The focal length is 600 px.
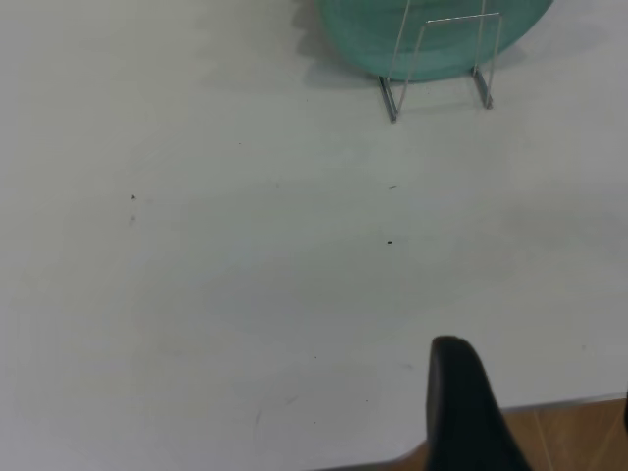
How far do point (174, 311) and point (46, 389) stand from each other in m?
0.101

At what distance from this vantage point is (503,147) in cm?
51.0

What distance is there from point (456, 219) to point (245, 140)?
19.1cm

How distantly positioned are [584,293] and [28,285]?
16.52 inches

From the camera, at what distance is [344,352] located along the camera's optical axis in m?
0.435

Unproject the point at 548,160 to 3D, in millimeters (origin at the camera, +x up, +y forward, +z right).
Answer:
(68, 503, 189)

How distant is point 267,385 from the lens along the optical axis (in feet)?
1.398

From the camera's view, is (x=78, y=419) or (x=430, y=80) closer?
(x=78, y=419)

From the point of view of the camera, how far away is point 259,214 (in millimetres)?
488

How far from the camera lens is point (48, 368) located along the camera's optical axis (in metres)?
0.436

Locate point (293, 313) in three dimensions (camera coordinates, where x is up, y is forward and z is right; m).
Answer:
(-0.053, 0.449, -0.020)

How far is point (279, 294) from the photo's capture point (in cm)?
45.6

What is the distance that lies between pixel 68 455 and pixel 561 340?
0.351 m

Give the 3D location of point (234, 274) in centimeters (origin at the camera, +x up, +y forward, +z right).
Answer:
(-2.5, 46.5, -6.7)

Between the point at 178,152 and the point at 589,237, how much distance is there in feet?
1.121

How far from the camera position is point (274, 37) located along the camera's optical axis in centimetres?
57.2

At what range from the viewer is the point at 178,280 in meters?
0.464

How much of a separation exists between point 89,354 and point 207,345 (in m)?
0.085

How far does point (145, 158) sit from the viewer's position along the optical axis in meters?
0.515

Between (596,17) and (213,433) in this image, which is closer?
(213,433)

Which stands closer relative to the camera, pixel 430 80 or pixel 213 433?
pixel 213 433
